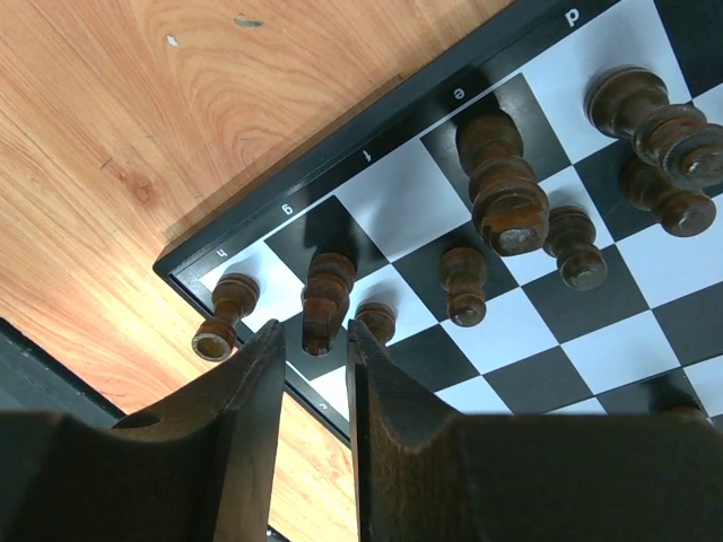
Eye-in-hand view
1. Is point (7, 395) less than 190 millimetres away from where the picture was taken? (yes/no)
No
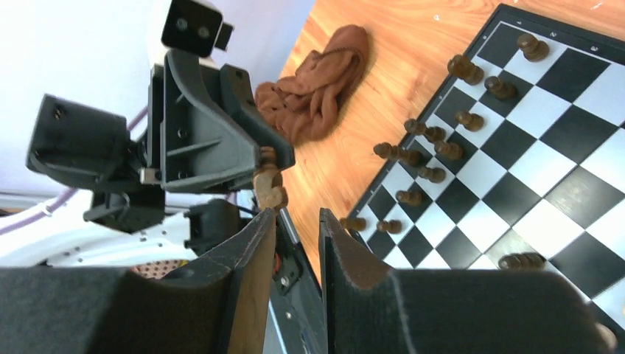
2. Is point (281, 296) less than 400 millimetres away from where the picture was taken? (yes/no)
No
